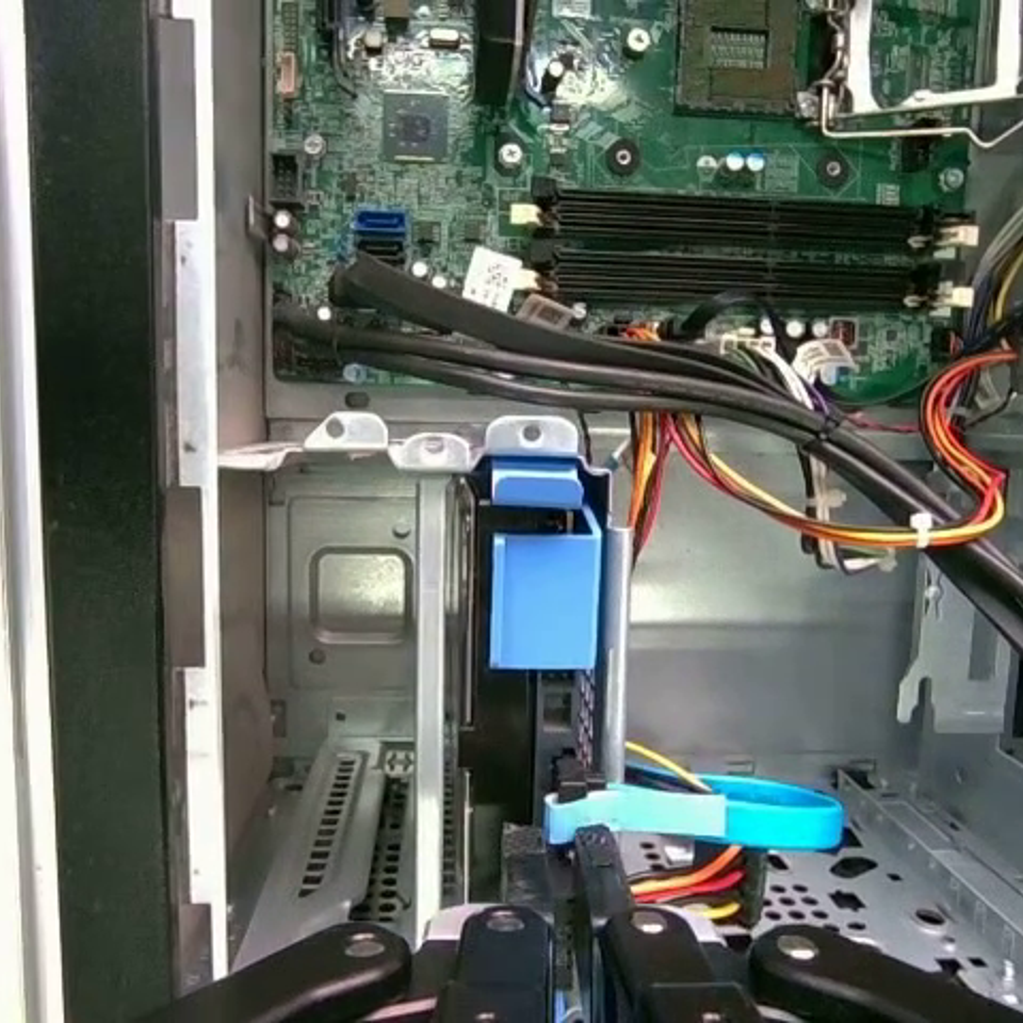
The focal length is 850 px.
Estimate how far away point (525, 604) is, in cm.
16.0
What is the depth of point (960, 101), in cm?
27.5
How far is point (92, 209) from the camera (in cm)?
13.3
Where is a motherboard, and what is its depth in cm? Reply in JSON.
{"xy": [627, 150], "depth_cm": 28.7}
